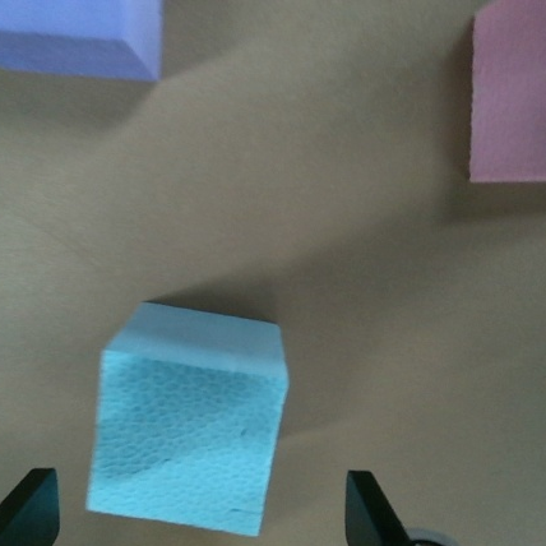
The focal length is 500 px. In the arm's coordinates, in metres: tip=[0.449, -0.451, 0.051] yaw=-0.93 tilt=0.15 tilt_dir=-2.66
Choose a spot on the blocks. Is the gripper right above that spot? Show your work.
Blocks: at (189, 427)
Where the gripper would land: (201, 498)
Error right in the image ≈ -0.003 m
Error up in the image ≈ 0.026 m
Image right, in the arm's axes = (cos(yaw), sin(yaw)) = (cos(-0.93), sin(-0.93)) = (0.598, -0.802)
Image up, in the arm's axes = (-sin(yaw), cos(yaw)) = (0.802, 0.598)
Move = error right × image right + error up × image up = -0.003 × (0.598, -0.802) + 0.026 × (0.802, 0.598) = (0.019, 0.018) m
New position = tip + move = (0.449, -0.451) + (0.019, 0.018) = (0.468, -0.433) m
Length of the move = √(0.019² + 0.018²) = 0.026 m
Lined up (within 0.02 m)? 0.026 ≥ 0.02, so no
